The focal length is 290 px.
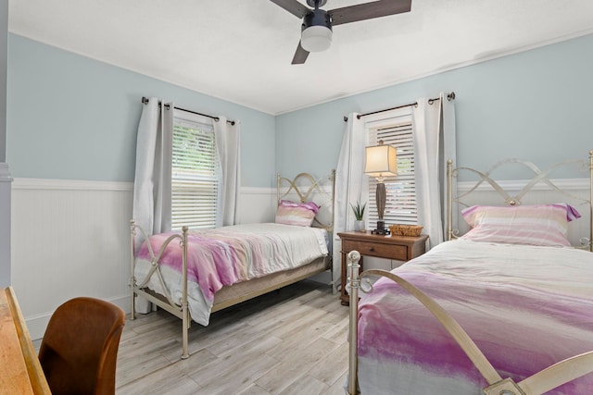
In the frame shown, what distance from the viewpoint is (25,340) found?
0.76 metres

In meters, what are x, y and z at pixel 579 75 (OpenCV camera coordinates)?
(2.37, -1.02, 2.46)

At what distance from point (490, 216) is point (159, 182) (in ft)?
10.5

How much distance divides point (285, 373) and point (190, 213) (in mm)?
2314

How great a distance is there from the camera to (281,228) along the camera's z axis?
3693mm

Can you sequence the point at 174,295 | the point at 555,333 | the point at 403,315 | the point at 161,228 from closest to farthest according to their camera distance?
the point at 555,333, the point at 403,315, the point at 174,295, the point at 161,228

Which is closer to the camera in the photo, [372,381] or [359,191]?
[372,381]

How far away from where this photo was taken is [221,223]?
3.82 meters

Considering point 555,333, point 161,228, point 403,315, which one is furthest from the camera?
point 161,228

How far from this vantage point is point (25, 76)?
8.18 ft

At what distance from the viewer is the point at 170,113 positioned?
10.9ft

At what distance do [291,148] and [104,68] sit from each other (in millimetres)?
2482

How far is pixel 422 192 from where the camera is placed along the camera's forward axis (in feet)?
10.4

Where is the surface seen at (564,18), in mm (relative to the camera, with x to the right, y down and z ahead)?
(2081, -1388, 2277)

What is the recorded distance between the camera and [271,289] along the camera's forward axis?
2.97 metres

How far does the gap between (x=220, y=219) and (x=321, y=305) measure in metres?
1.66

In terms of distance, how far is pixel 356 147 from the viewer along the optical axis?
3.67 m

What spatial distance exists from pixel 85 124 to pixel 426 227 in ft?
11.7

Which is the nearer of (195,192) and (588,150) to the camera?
(588,150)

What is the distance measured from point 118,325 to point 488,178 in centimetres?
308

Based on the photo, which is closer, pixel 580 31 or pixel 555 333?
pixel 555 333

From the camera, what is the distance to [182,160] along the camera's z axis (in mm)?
3598

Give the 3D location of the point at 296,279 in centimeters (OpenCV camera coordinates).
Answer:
(-1, 93, 331)
